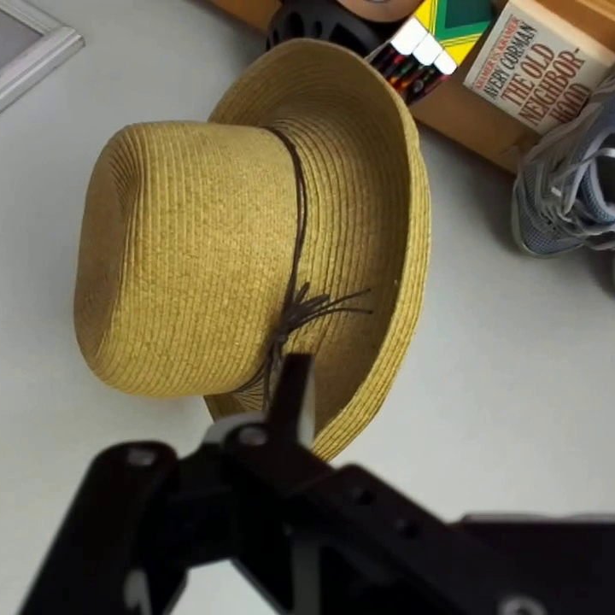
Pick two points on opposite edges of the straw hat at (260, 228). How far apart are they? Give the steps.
True span ≈ 20.0 cm
Endpoints: (93, 173), (424, 283)
Span in pixels = sqrt((424 - 93)^2 + (283 - 173)^2) = 349 px
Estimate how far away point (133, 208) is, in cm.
30.2
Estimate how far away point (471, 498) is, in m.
0.592
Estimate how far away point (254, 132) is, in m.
0.359
